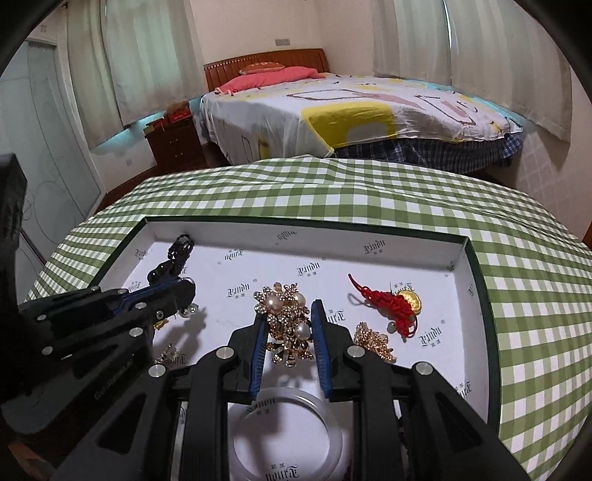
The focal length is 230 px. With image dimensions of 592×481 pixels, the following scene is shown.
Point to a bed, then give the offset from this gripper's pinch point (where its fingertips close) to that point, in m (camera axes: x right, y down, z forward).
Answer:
(351, 110), offset (0.122, -0.316, 0.239)

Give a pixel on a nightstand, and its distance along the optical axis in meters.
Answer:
(174, 141), 1.646 meters

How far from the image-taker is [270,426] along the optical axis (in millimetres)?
105

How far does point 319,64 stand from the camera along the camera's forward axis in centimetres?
192.2

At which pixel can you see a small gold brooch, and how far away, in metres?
[374,340], 0.128 metres

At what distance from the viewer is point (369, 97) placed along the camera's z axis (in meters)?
0.460

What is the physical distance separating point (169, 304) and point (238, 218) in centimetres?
10.2

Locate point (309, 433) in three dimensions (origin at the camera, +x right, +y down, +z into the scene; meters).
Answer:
(0.012, 0.102, 0.099)

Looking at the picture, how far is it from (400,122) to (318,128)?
0.686 feet

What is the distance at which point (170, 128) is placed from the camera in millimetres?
1556

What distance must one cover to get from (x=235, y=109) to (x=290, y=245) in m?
0.792

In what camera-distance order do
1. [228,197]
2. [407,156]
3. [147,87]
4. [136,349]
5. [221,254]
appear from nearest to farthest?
[136,349] → [221,254] → [228,197] → [407,156] → [147,87]

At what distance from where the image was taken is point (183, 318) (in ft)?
0.549

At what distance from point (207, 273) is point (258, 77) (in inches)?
78.67

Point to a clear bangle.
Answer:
(284,433)

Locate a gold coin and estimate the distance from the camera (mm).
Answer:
(411, 301), 141 mm

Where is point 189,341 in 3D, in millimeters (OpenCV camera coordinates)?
(-76, 66, 152)

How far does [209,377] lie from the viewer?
0.207 ft

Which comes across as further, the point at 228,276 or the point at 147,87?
the point at 147,87

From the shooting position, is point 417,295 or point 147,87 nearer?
point 417,295

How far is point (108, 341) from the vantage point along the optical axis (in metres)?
0.069

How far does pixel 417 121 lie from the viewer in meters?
0.423
